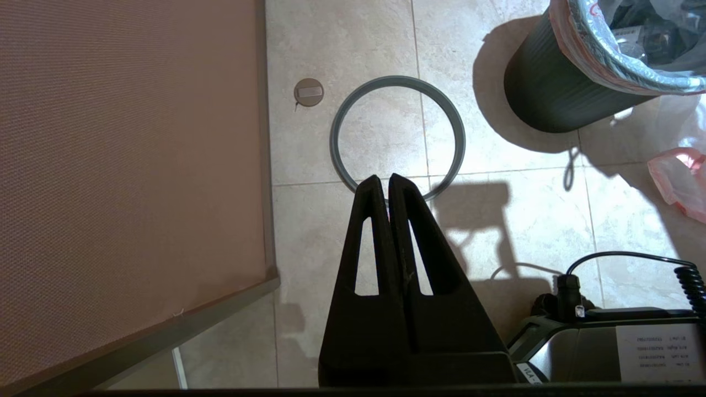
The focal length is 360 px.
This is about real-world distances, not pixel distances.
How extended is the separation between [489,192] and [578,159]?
0.625 feet

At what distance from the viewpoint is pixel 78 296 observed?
0.226 m

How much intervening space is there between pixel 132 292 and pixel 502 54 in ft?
2.487

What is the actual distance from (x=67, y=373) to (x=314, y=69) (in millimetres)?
640

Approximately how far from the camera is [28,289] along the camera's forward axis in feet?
0.652

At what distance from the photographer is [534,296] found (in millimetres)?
666

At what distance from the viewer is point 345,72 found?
2.376 ft

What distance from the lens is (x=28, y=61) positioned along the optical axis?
22.0 cm

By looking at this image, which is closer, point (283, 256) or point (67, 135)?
point (67, 135)

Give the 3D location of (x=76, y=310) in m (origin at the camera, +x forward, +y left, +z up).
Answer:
(0.224, 0.172, -0.067)

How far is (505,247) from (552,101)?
10.63 inches

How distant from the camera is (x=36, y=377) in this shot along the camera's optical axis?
19.4 cm

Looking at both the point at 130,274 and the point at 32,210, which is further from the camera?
the point at 130,274

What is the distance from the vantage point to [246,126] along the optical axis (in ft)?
1.824

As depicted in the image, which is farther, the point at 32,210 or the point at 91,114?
the point at 91,114

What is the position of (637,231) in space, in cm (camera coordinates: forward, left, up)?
(68.1, -54.6, -5.4)

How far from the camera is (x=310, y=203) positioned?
68.1 centimetres

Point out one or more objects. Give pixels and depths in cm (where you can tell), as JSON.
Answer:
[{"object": "black bin", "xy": [546, 94], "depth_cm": 58.1}, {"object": "grey rim ring", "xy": [335, 129]}]
